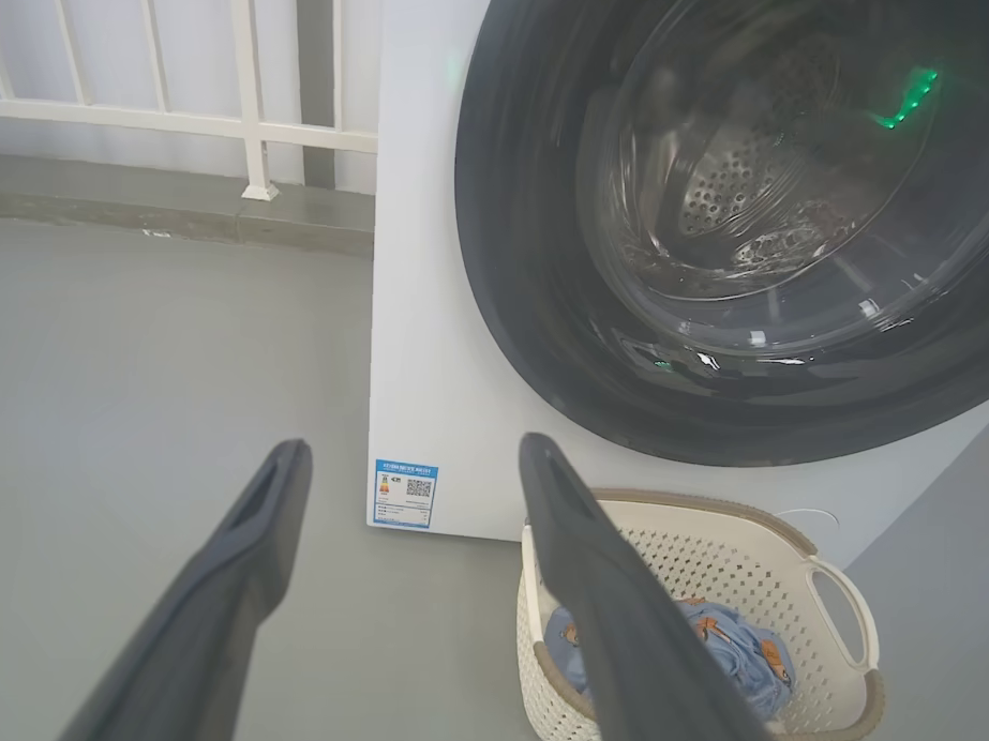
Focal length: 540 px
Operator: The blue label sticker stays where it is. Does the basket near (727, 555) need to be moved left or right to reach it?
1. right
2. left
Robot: 2
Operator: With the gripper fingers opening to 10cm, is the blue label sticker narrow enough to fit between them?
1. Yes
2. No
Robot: 1
